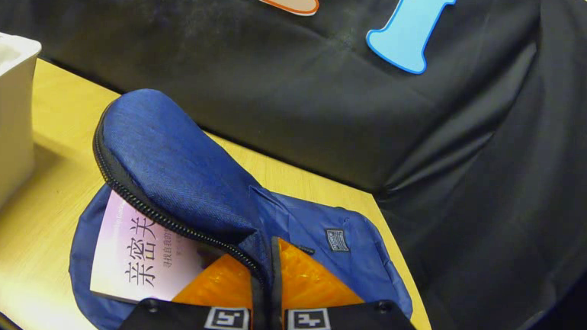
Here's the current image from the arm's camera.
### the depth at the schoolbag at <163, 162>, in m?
0.098 metres

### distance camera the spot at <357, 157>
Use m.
0.614 metres

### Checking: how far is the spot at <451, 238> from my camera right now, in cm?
68.5 centimetres

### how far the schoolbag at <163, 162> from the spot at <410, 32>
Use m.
0.554 metres

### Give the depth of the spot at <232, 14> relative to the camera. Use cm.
36.7 centimetres

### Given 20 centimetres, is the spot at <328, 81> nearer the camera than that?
No

